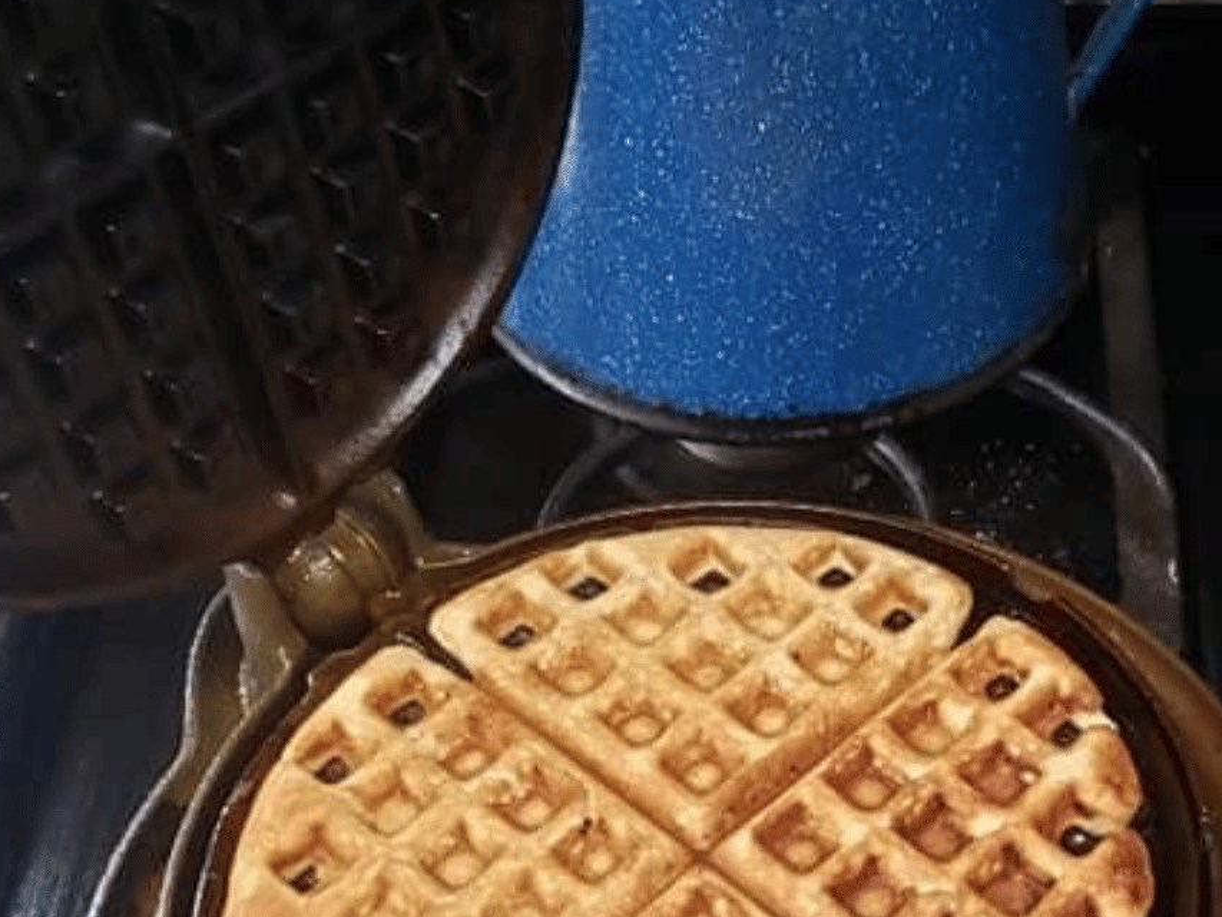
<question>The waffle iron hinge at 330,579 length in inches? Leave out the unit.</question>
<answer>1.8</answer>
